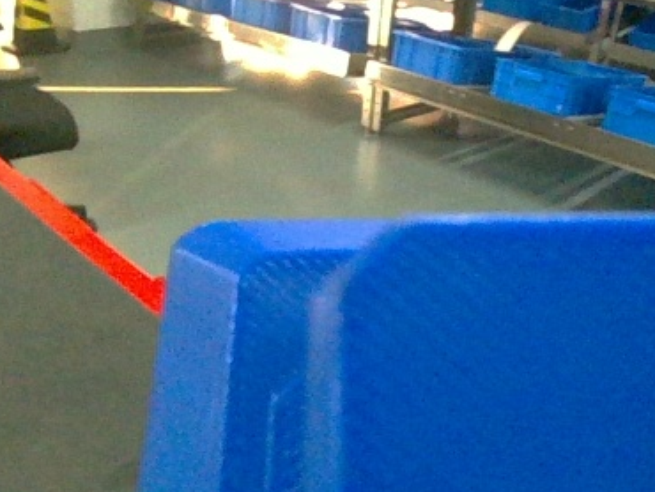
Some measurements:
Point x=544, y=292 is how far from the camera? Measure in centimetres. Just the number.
6.3
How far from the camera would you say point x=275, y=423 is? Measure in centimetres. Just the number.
6.7
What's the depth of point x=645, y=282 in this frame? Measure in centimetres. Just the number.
6.4
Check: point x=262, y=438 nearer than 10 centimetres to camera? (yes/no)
yes
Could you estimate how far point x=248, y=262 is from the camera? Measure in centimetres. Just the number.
7.8
